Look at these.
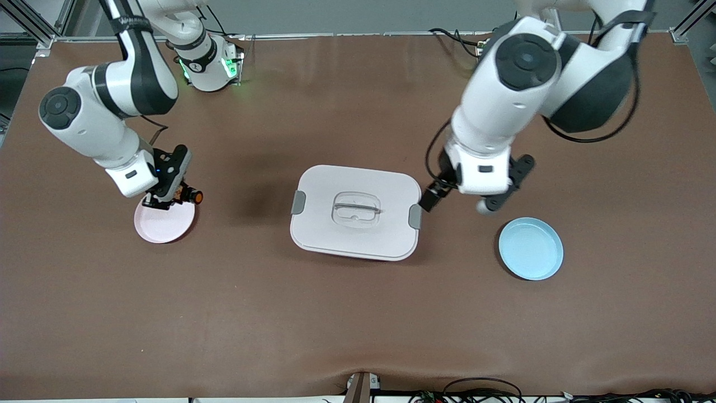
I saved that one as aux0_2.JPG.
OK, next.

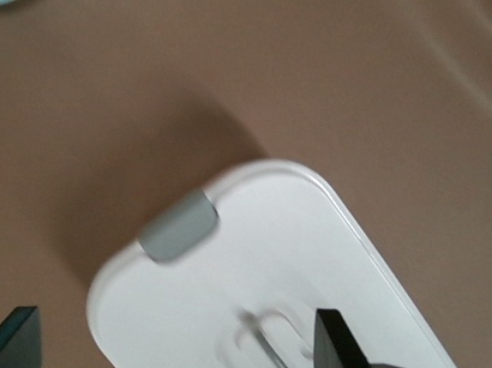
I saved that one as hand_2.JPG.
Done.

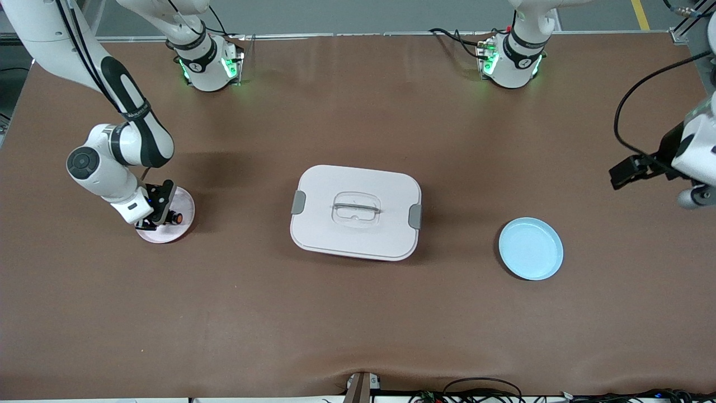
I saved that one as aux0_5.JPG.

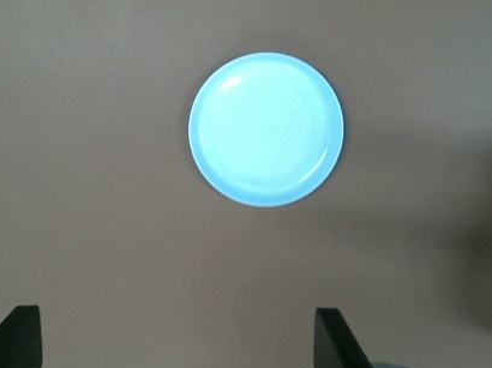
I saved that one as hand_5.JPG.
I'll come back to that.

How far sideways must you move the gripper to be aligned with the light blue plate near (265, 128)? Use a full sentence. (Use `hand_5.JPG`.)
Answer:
The sideways correction needed to align the end effector with the light blue plate near (265, 128) is 0.082 metres to the right.
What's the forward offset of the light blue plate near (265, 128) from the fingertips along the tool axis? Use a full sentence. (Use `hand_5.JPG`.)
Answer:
Measured along the approach axis, the fingertips are short of the light blue plate near (265, 128) by 0.417 metres.
